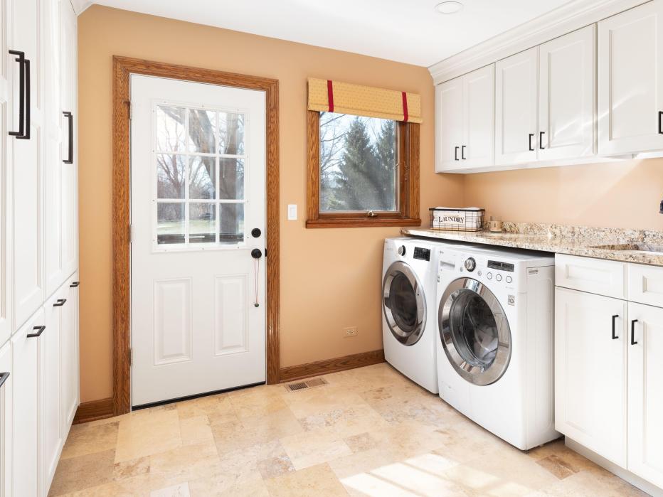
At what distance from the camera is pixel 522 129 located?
2.81 metres

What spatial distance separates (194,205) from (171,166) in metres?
0.27

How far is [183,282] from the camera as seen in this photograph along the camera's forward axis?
293cm

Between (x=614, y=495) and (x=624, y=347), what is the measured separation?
0.63 m

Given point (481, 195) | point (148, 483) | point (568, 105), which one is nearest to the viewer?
point (148, 483)

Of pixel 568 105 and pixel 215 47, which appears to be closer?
pixel 568 105

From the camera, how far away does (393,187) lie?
12.0 ft

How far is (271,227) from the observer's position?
3123 millimetres

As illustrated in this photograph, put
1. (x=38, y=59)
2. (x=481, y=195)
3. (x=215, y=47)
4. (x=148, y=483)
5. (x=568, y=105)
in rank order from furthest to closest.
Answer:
(x=481, y=195)
(x=215, y=47)
(x=568, y=105)
(x=148, y=483)
(x=38, y=59)

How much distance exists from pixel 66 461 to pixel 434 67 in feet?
11.4

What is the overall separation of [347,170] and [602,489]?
252 centimetres

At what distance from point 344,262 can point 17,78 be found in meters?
2.34

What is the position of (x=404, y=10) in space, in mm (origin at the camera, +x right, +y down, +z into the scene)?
(431, -1396, 2592)

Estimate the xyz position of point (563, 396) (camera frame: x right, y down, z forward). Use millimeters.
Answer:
(1167, 743, 2157)

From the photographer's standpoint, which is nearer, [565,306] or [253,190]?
[565,306]

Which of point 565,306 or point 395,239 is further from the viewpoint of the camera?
point 395,239

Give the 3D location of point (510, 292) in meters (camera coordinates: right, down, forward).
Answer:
(0.90, 0.22, 2.19)

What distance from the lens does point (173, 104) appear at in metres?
2.86

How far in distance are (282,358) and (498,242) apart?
1688 mm

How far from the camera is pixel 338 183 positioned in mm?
3424

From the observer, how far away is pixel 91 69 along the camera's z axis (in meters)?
2.67

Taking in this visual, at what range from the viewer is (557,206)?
115 inches

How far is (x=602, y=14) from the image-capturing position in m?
2.26
